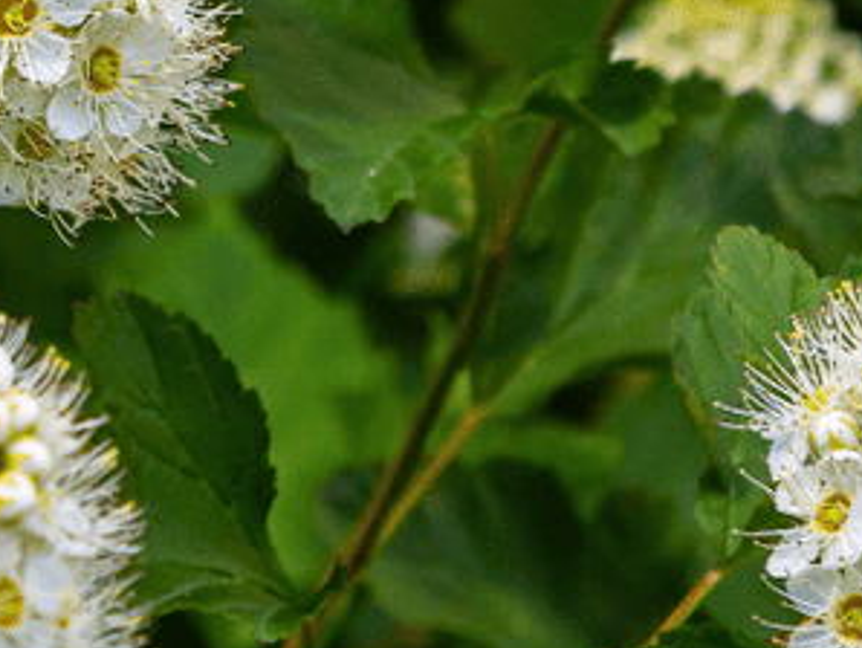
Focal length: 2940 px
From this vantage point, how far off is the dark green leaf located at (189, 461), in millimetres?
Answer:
248 millimetres
